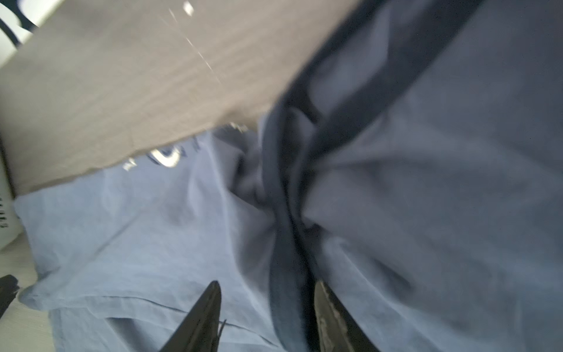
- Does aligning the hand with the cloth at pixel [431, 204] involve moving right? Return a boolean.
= true
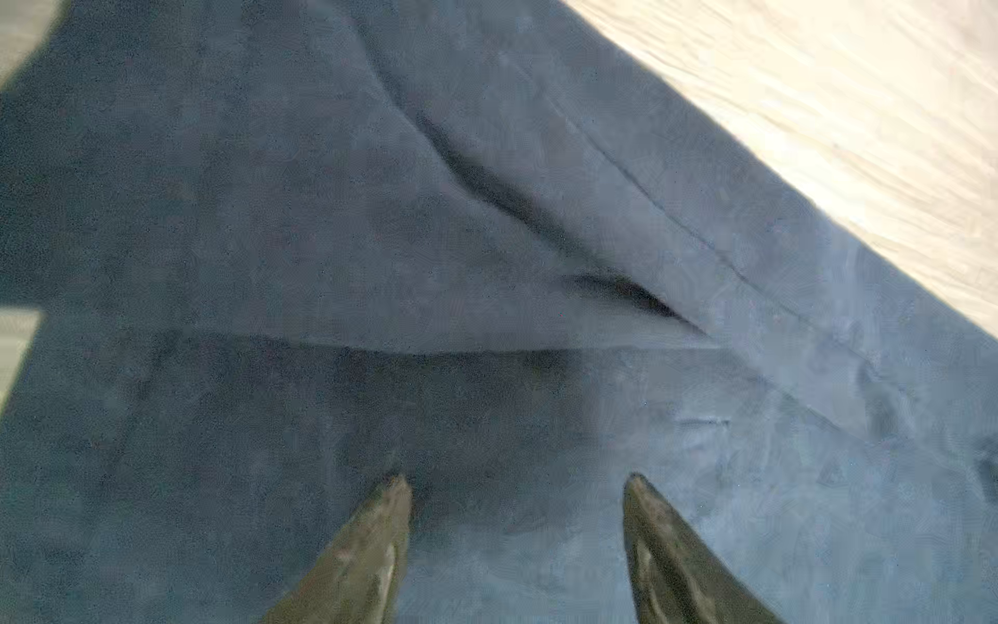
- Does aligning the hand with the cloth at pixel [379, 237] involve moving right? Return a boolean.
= false
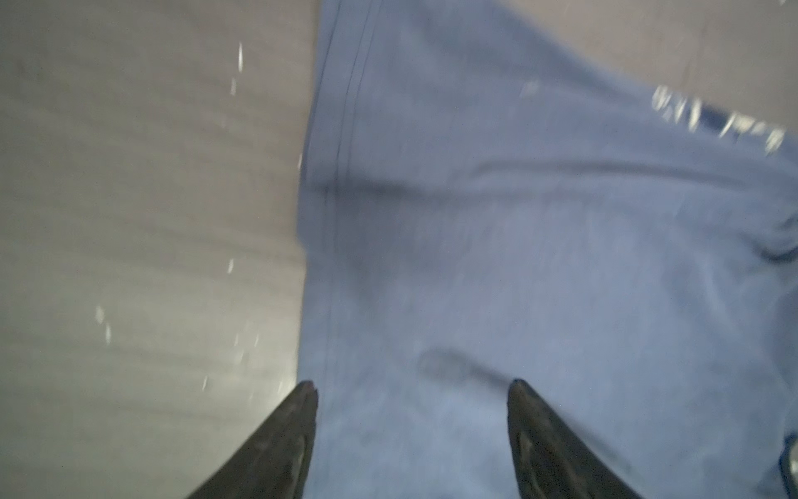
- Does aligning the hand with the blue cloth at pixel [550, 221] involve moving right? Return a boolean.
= true
